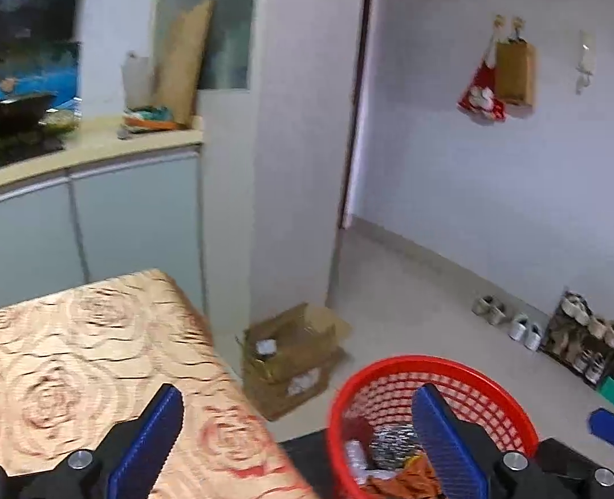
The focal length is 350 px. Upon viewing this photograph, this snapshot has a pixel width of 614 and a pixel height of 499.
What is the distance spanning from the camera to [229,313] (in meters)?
1.09

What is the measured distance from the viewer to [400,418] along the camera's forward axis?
0.36 metres

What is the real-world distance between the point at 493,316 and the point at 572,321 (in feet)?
1.41

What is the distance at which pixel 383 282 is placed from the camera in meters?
1.85

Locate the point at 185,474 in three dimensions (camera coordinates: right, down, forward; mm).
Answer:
(-83, 151, 194)

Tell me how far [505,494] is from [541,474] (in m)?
0.01

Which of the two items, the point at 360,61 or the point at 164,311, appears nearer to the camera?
the point at 164,311

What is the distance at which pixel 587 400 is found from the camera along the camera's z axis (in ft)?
3.62

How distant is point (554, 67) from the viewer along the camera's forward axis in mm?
1240

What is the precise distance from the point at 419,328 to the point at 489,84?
1.29m

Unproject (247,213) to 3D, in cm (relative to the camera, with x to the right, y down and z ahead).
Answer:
(-14.8, -9.3, 87.6)

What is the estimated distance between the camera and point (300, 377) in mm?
997

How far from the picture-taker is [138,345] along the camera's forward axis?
30.4 centimetres

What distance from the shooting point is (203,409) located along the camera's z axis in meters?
0.25

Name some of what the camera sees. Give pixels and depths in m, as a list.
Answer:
- basket (383, 400): 0.345 m

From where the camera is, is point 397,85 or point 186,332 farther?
point 397,85

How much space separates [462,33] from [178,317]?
202.6 cm

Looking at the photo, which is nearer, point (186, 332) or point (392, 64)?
point (186, 332)
